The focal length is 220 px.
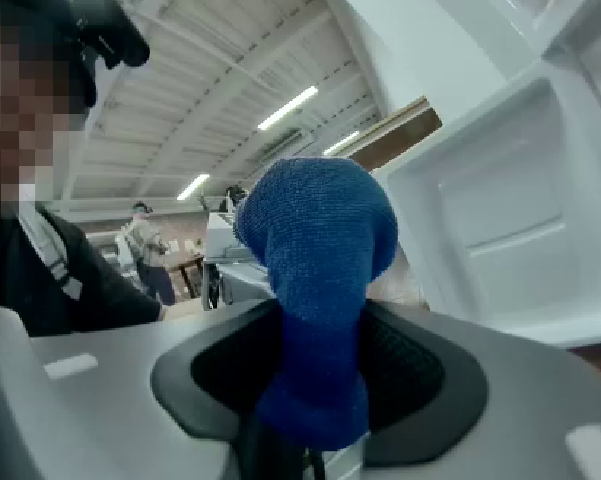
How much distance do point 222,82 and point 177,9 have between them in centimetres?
114.8

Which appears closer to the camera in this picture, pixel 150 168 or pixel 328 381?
pixel 328 381

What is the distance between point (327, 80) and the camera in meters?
3.12

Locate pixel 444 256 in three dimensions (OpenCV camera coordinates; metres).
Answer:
(0.185, 0.027, 0.258)

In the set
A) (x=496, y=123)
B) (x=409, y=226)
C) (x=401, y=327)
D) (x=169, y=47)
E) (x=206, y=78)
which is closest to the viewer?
(x=401, y=327)

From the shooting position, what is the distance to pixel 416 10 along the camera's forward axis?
282 millimetres

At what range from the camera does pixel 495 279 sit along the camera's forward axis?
0.23 metres

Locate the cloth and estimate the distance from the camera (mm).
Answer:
(314,250), 94 mm

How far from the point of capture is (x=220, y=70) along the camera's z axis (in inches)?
89.47

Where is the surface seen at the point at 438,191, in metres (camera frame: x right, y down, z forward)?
(0.169, -0.054, 0.237)

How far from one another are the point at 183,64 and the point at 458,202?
304.3 centimetres

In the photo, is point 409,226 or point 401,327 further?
point 409,226

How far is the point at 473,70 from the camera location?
0.27 meters

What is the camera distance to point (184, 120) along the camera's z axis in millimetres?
2838

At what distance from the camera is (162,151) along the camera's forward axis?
3181 mm

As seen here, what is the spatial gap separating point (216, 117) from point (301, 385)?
370.1cm

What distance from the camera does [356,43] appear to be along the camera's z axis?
6.691 feet

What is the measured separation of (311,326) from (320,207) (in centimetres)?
5.1
